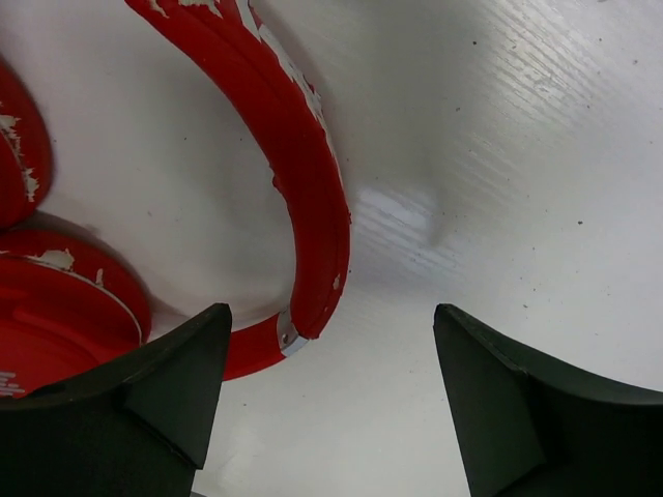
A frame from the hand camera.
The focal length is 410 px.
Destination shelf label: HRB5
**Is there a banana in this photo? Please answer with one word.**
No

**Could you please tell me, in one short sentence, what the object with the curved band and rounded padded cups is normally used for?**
It is normally worn over the ears for listening to audio.

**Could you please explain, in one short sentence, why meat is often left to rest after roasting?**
Resting lets the juices settle back into the meat so it stays moist when sliced.

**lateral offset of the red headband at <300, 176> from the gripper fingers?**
0.008 metres to the left

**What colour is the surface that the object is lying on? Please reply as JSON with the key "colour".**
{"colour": "white"}

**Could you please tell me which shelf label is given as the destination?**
Shelf label HRB5

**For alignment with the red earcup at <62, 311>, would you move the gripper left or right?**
left

